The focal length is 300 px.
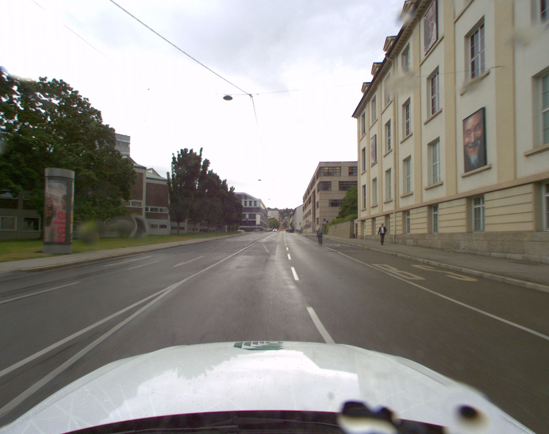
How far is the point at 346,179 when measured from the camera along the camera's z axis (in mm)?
76133

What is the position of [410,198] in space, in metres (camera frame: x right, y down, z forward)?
(10.92, -1.45, 25.49)

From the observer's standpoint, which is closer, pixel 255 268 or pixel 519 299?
pixel 519 299

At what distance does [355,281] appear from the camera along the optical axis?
8.98 m

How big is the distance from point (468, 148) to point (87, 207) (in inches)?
1172

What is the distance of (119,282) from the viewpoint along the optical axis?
859 centimetres

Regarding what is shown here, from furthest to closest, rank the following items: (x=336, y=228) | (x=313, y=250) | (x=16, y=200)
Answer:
1. (x=336, y=228)
2. (x=16, y=200)
3. (x=313, y=250)

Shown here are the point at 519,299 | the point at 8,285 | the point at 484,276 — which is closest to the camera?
the point at 519,299

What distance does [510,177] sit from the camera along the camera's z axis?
14442mm

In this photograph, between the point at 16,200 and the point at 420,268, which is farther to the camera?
the point at 16,200

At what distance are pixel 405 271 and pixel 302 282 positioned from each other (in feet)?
16.3

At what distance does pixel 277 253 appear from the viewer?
17785mm

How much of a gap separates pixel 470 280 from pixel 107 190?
39136 mm

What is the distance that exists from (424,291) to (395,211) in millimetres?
21696

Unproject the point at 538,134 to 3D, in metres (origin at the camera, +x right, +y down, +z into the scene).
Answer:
(10.77, -3.33, 13.35)

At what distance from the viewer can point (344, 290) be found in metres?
7.59

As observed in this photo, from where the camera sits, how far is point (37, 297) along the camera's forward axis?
22.0ft

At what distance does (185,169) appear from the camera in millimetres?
47194

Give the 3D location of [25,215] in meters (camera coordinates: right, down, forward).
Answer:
(-28.70, -0.18, 32.87)

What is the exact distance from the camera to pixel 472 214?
57.4ft

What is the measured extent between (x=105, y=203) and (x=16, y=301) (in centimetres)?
2795

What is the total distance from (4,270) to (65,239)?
6.75m
